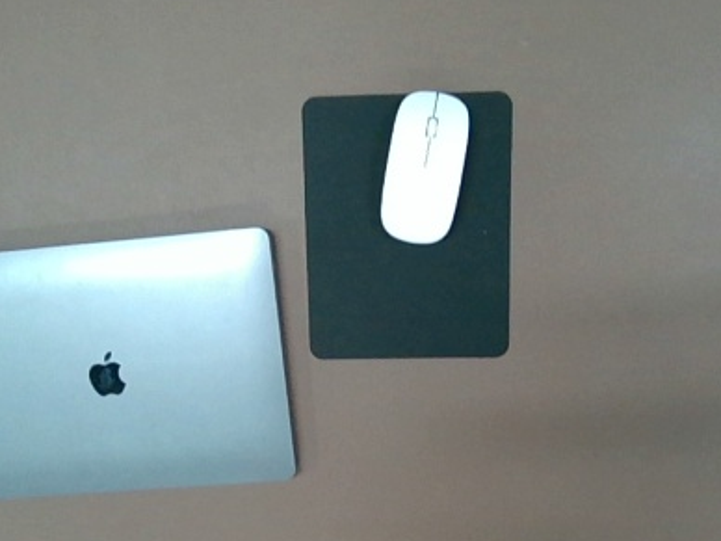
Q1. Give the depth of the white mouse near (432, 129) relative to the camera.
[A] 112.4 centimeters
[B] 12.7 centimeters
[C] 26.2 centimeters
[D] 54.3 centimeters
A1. D

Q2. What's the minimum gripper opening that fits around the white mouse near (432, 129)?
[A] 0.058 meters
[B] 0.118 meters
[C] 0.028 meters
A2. A

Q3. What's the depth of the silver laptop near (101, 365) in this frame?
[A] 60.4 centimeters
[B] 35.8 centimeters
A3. A

